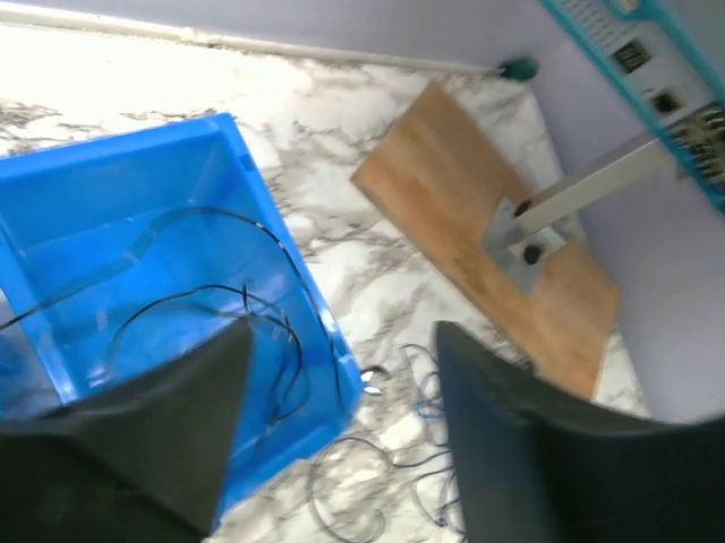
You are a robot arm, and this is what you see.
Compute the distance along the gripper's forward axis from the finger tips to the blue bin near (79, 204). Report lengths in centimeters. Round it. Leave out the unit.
14

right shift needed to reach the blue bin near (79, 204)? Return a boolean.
false

